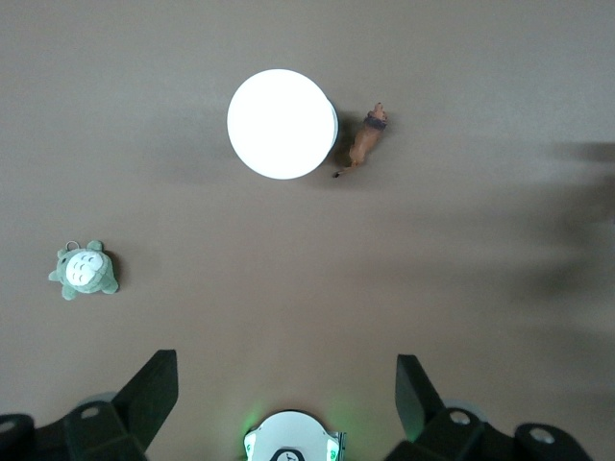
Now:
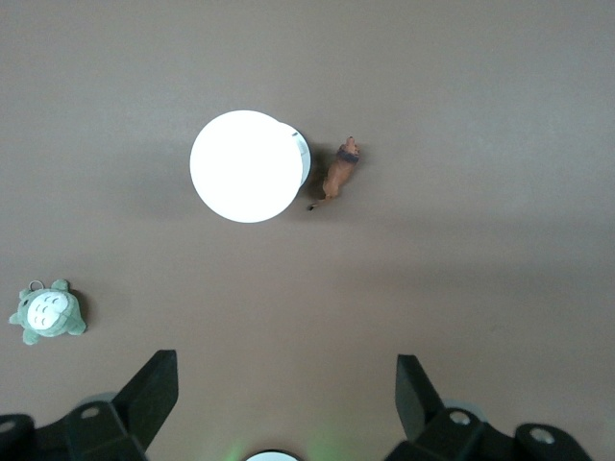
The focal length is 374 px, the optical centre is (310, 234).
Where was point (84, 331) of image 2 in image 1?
[116, 291]
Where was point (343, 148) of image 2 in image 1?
[371, 114]
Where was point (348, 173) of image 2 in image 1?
[375, 140]
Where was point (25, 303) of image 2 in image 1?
[63, 260]
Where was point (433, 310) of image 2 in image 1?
[454, 280]
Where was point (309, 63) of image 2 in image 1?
[339, 30]
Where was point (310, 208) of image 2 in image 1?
[336, 176]
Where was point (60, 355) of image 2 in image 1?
[94, 312]
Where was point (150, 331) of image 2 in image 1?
[178, 292]
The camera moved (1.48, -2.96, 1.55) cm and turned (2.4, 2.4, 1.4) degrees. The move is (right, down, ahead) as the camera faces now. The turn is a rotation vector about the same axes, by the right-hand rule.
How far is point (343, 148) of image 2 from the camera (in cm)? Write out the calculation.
Match in image 1: (371, 114)
Lens distortion: small
Corrected for the turn = (371, 114) rotated by (-2.4, -2.4, -1.4) degrees = (352, 130)
Shift in y = 130 - 148 = -18 px
Pixels from centre = 130 - 234 = -104 px
Depth = (focal length * move down - pixels from centre * move ahead) / shift = (374 * (-2.96) - (-104) * 1.55) / (-18) = (-1107.04 - (-161.2)) / (-18) = -945.84 / (-18) = 52.5 cm
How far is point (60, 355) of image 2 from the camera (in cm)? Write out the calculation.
Match in image 1: (94, 312)
Lens distortion: small
Corrected for the turn = (94, 312) rotated by (-2.4, -2.4, -1.4) degrees = (72, 336)
Shift in y = 336 - 355 = -19 px
Pixels from centre = 336 - 234 = 102 px
Depth = (focal length * move down - pixels from centre * move ahead) / shift = (374 * (-2.96) - 102 * 1.55) / (-19) = (-1107.04 - 158.1) / (-19) = -1265.14 / (-19) = 66.6 cm
